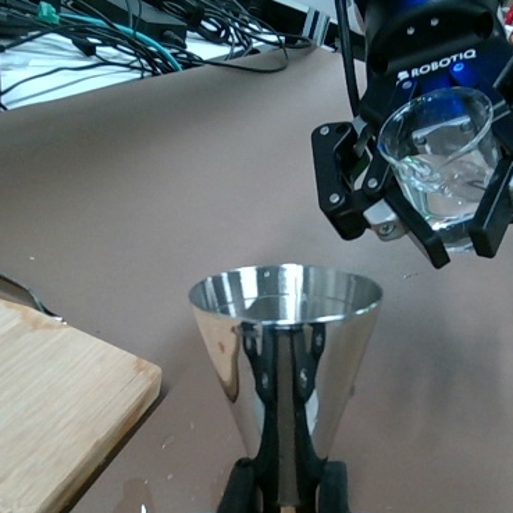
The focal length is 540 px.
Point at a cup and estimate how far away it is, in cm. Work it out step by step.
Pixel: (437, 143)
Endpoints: (406, 195), (495, 143)
Span in pixels = √((495 − 406)² + (195 − 143)²) = 103 px
True span ≈ 4.7 cm
Distance from the camera = focal length × true span / span in pixels = 540 × 4.7 / 103 = 24.6 cm
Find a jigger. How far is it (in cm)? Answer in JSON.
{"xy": [285, 328], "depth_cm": 11.9}
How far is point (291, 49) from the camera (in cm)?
108.9
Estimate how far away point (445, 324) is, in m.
0.416
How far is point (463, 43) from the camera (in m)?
0.269
